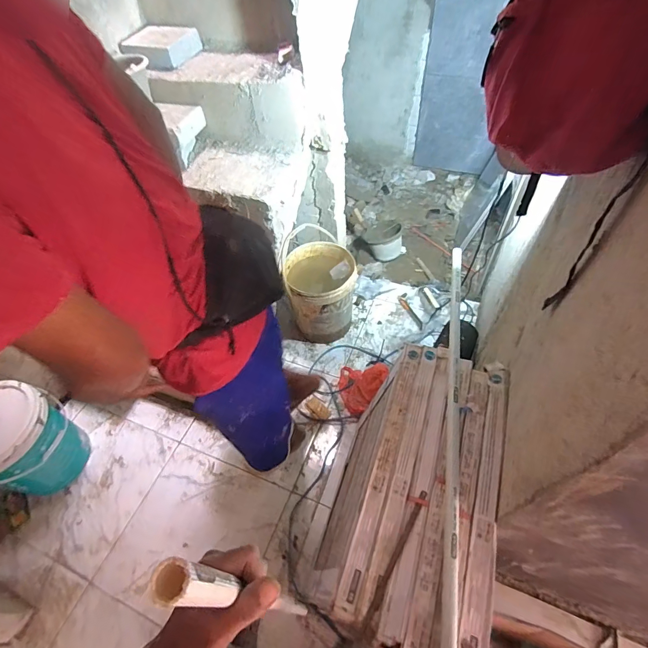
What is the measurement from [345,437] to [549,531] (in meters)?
0.880

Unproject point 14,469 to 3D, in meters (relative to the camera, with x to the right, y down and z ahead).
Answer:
(-1.007, 0.472, 1.205)

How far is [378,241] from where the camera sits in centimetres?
210.9

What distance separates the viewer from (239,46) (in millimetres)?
1546

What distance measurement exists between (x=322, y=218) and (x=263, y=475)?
1207 mm

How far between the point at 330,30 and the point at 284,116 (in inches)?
12.18

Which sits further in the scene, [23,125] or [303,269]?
[303,269]

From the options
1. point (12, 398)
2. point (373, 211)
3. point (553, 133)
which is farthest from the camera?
point (373, 211)

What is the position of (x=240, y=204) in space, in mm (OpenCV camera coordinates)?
(-310, -443, 1372)

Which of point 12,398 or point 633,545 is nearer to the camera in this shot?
point 633,545

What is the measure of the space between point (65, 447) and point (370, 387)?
117.7 cm

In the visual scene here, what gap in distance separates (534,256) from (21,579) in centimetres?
191.8

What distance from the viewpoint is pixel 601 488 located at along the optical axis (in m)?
0.457

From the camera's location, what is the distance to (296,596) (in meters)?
1.191

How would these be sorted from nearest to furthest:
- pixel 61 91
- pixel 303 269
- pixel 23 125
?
pixel 23 125, pixel 61 91, pixel 303 269

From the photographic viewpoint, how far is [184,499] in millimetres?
1374

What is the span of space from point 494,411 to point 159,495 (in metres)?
1.224

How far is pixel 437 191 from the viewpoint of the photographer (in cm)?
269.2

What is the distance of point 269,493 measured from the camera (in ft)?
4.512

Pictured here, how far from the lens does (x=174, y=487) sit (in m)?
1.402

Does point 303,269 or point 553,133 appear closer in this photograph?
point 553,133

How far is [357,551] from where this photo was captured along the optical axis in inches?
28.41

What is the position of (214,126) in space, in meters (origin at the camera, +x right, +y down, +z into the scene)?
(-0.463, -0.836, 1.566)
